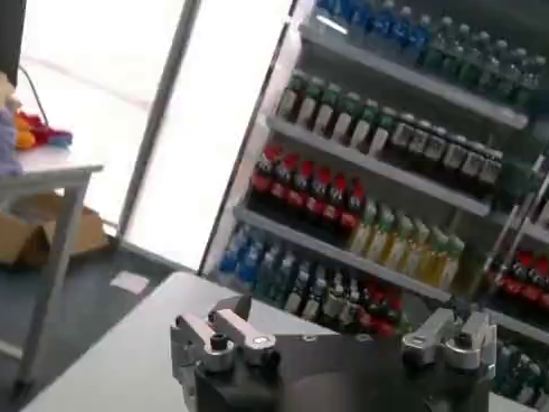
Q1. how far apart the surface at (x=434, y=190) and the surface at (x=234, y=231)
A1. 86 cm

Q2. Depth-wise, the surface at (x=186, y=200) or the surface at (x=395, y=293): which comes first?
A2. the surface at (x=395, y=293)

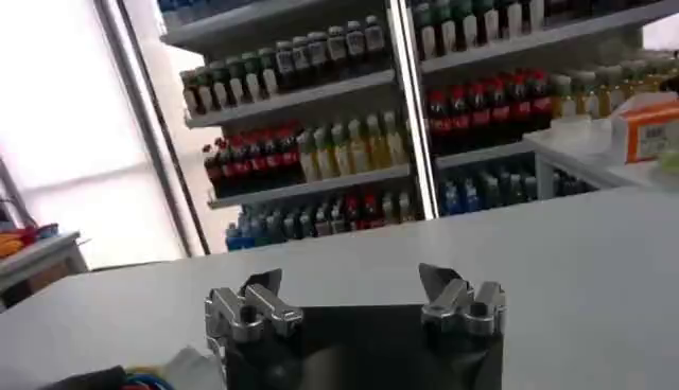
Q3. how far apart the surface at (x=13, y=205) and the surface at (x=245, y=192)
A3. 228 cm

Q4. Depth-wise, the surface at (x=34, y=69) or the surface at (x=209, y=258): which comes first?
A4. the surface at (x=209, y=258)

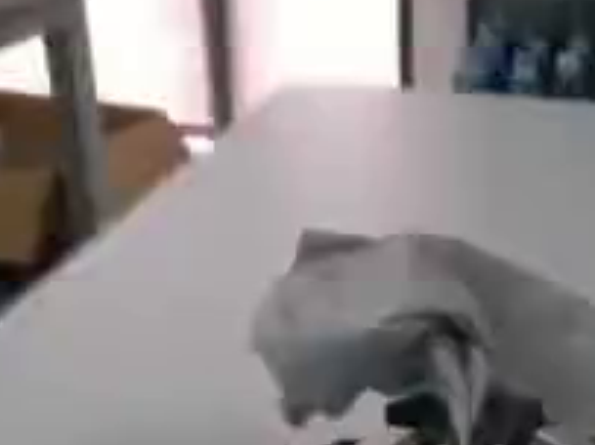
Q5. how far apart the surface at (x=581, y=39) and the surface at (x=353, y=77)
A5. 81 cm

Q6. Depth-wise, the surface at (x=581, y=39) or the surface at (x=297, y=16): which comes first?
A6. the surface at (x=581, y=39)

